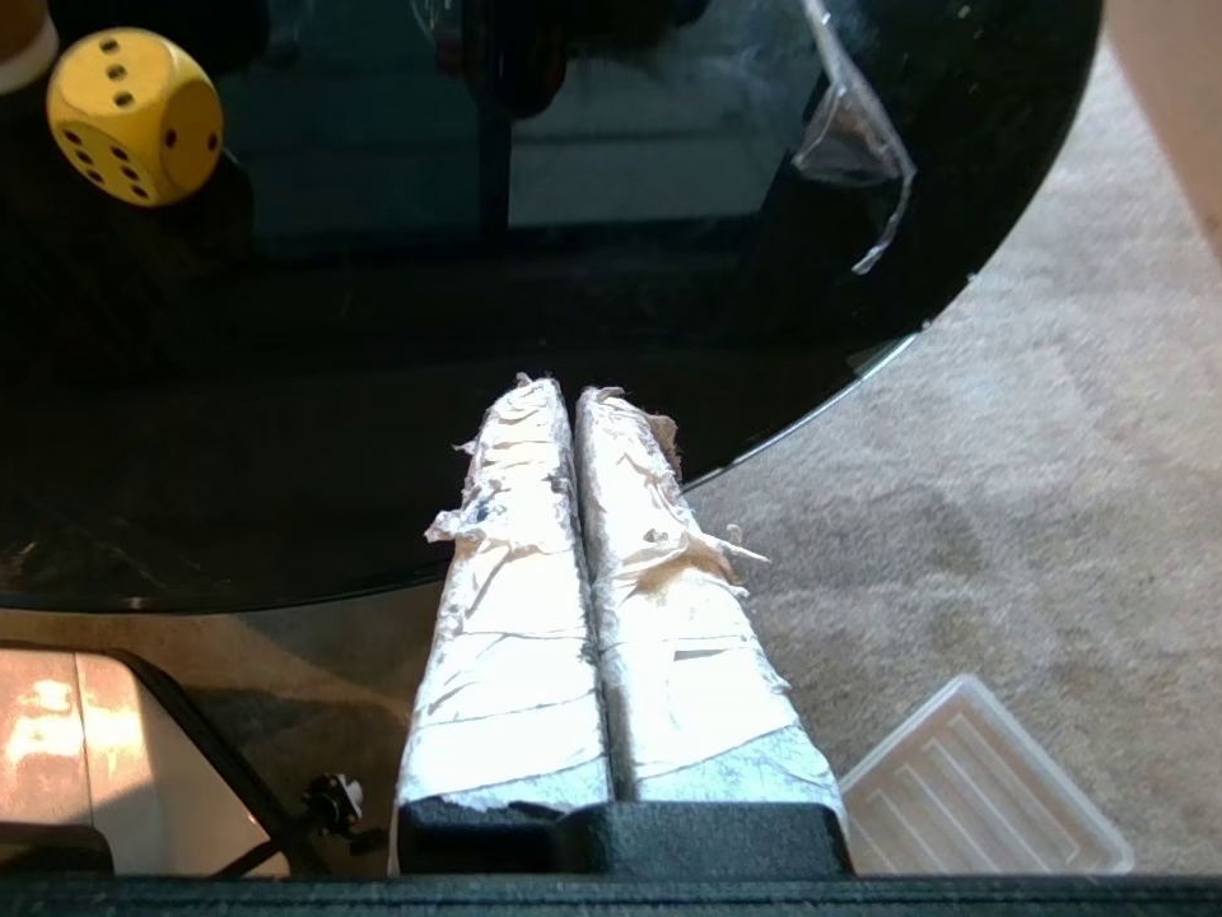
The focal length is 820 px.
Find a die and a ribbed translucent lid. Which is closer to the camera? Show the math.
Die: pixel (134, 116), depth ≈ 30.9 cm
Ribbed translucent lid: pixel (980, 782), depth ≈ 66.4 cm
Compare the depths: 30.9 < 66.4
Answer: die
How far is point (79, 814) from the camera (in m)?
0.44
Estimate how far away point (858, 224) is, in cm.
35.5
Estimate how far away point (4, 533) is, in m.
0.30
